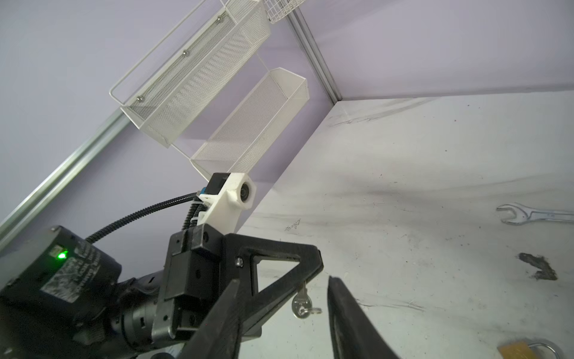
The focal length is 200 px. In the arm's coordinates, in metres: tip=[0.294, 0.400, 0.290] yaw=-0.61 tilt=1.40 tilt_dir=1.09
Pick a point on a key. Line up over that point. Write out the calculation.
Key: pixel (301, 302)
Where the gripper would land: below the image
Error right in the image ≈ -0.023 m
Error up in the image ≈ 0.017 m
Image right, in the arm's axes = (cos(yaw), sin(yaw)) = (cos(-0.61), sin(-0.61)) = (0.820, -0.573)
Image up, in the arm's axes = (-sin(yaw), cos(yaw)) = (0.573, 0.820)
Move = error right × image right + error up × image up = -0.023 × (0.820, -0.573) + 0.017 × (0.573, 0.820) = (-0.009, 0.027) m
New position = tip + move = (0.294, 0.400) + (-0.009, 0.027) = (0.285, 0.427) m
Length of the move = √((-0.009)² + 0.027²) = 0.028 m
Already lined up (within 0.02 m)? 0.028 ≥ 0.02, so no
